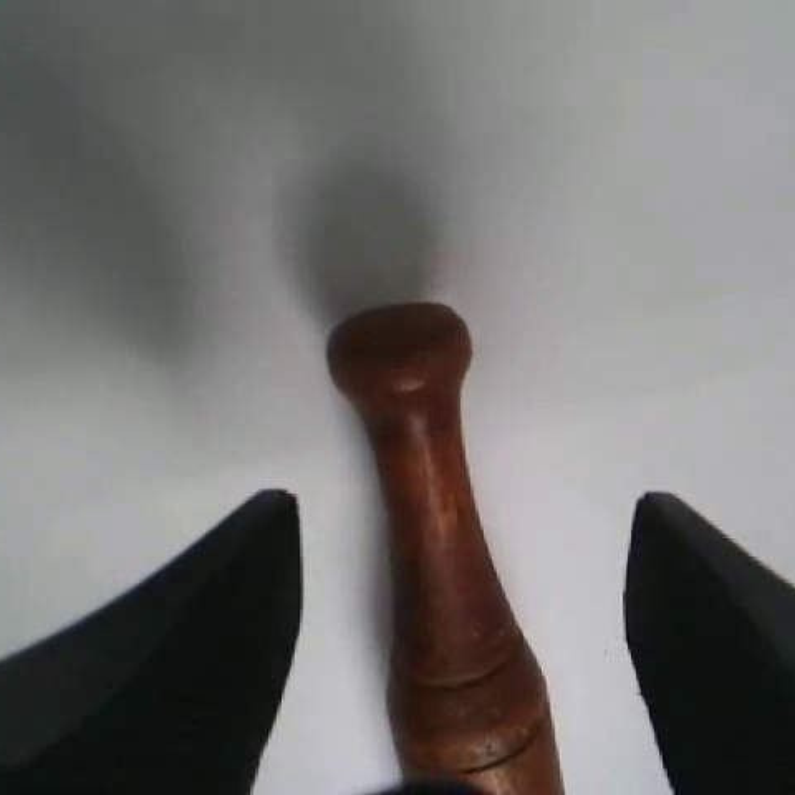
Q: Let me know the depth of the pestle at x=443, y=580.
A: about 14.3 centimeters
Q: sideways offset the pestle at x=443, y=580 vs gripper
A: 0.3 centimeters to the left
